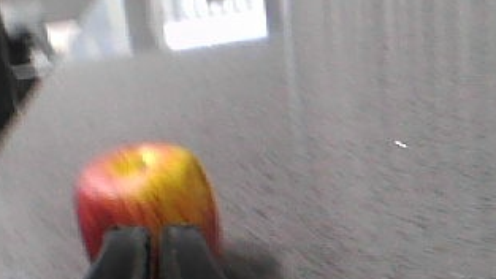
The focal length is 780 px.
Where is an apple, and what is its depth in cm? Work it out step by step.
Position in the image: (149, 184)
Edge pixels: (76, 202), (212, 197)
Size in the image = √((212 - 76)² + (202 - 197)²) = 136 px
True size ≈ 6.6 cm
Distance from the camera = focal length · true size / size in the image = 780 · 6.6 / 136 = 37.9 cm
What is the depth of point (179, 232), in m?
0.120
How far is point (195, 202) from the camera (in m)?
0.371
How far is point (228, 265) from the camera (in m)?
0.405
